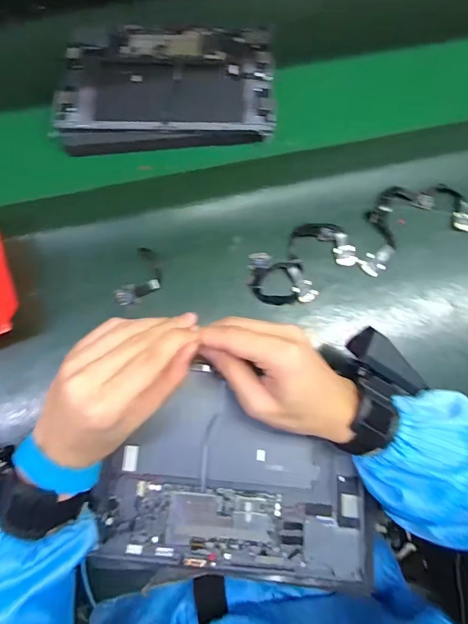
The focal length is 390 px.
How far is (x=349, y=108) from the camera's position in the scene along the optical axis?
30.69 inches

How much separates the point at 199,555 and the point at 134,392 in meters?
0.167

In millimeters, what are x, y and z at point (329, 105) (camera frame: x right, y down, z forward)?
(206, -447, 795)

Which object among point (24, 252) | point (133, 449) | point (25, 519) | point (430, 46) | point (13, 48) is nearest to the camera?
point (25, 519)

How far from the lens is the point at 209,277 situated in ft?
1.368

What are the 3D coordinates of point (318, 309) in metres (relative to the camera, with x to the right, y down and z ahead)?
(0.089, -0.005, 0.418)

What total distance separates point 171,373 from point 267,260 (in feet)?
0.601

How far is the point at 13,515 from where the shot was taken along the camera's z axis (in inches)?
11.01

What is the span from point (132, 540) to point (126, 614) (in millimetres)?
190

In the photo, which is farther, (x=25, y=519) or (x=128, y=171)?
(x=128, y=171)

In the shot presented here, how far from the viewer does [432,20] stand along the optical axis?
622 millimetres

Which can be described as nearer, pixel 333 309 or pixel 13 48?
pixel 333 309

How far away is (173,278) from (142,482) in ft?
0.635

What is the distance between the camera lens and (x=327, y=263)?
0.422 metres

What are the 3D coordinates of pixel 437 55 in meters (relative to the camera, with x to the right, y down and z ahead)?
(0.353, -0.447, 0.639)

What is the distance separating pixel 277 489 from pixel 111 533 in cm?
14.4

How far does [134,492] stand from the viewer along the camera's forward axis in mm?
347

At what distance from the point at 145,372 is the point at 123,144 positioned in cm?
28.6

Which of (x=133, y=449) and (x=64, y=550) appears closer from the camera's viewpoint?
(x=64, y=550)

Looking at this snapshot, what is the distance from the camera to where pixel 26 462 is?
287mm

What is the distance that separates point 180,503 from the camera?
34.8 cm

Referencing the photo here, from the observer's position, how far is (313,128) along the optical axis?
2.738 ft

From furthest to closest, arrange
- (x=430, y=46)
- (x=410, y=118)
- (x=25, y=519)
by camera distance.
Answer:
(x=410, y=118), (x=430, y=46), (x=25, y=519)
